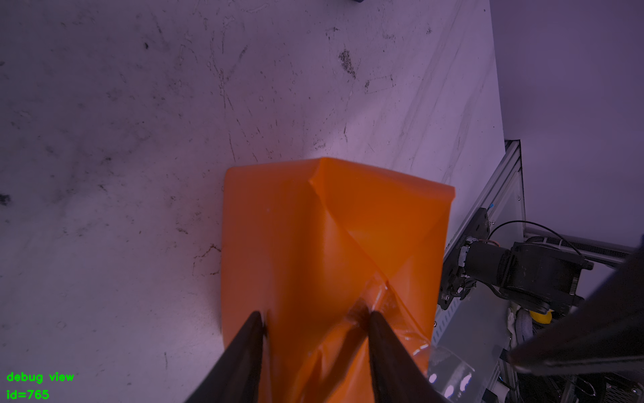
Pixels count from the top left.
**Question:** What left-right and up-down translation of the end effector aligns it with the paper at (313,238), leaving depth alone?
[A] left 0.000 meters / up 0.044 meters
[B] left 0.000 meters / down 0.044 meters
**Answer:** [A] left 0.000 meters / up 0.044 meters

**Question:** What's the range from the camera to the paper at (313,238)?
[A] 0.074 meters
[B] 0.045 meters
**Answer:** [A] 0.074 meters

